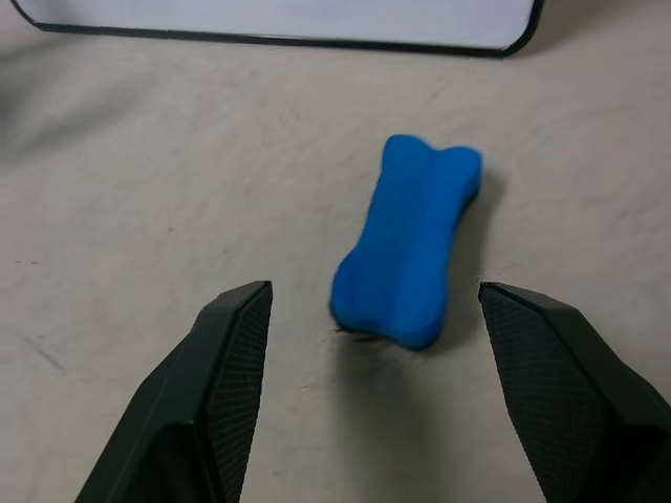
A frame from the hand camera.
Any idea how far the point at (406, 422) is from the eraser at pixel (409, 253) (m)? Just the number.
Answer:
0.049
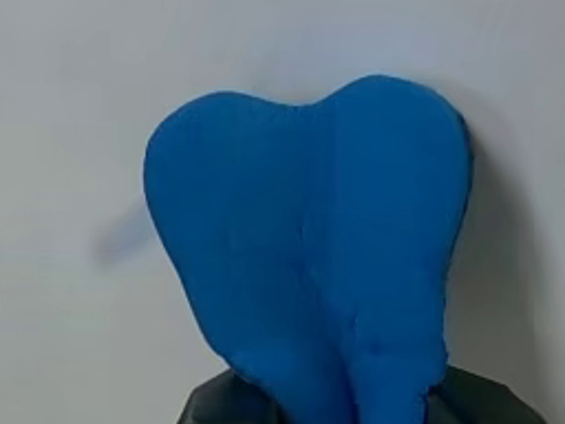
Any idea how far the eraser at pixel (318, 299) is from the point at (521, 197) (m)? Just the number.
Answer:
0.029
